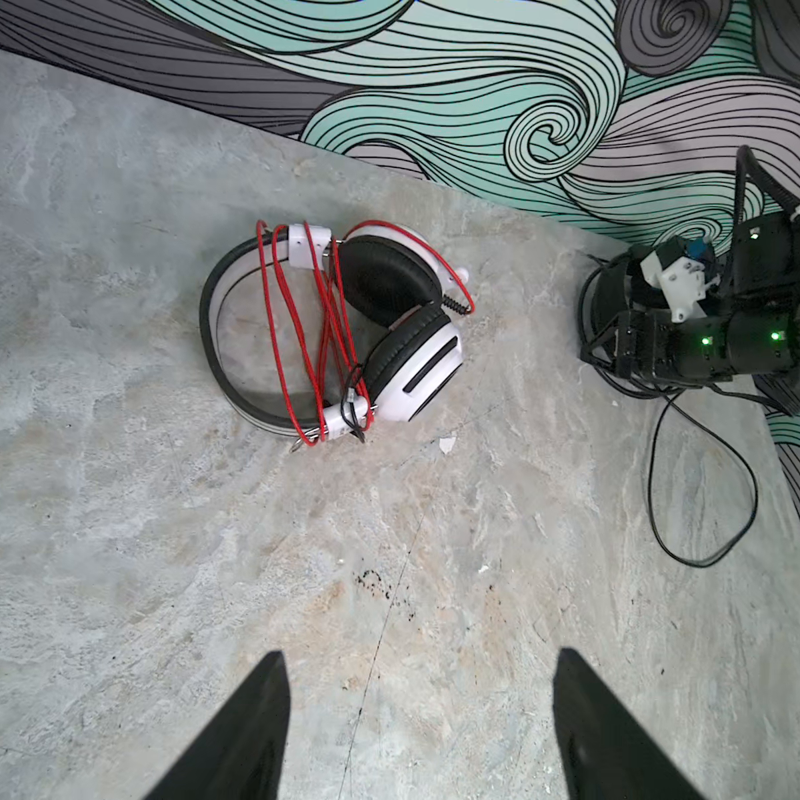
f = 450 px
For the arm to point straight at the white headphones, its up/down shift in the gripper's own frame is 1.2 centimetres up.
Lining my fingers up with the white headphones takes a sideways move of 1.5 centimetres to the left.
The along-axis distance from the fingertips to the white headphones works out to 31.9 centimetres.
